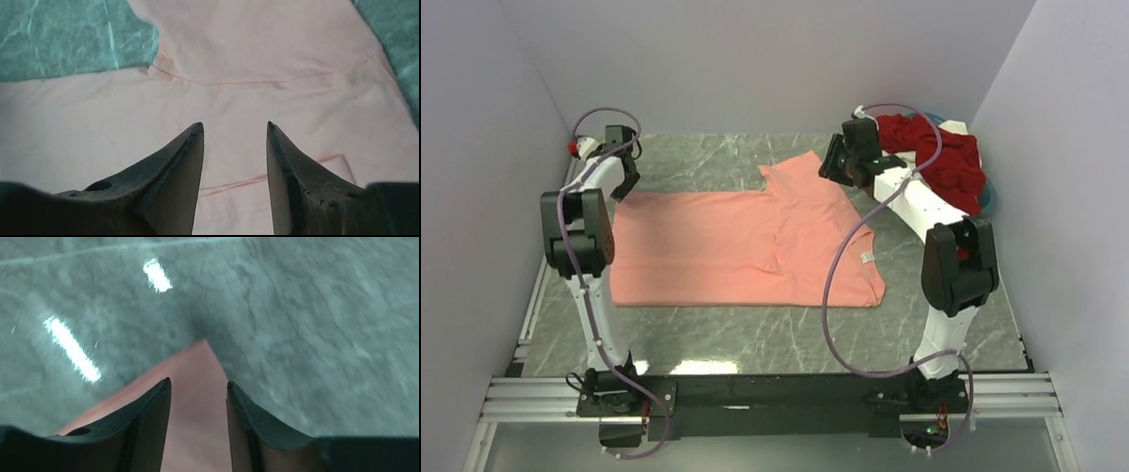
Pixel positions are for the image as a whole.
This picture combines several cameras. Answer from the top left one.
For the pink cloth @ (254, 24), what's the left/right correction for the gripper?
Right: 0.013 m
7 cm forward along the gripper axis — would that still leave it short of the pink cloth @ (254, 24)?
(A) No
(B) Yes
B
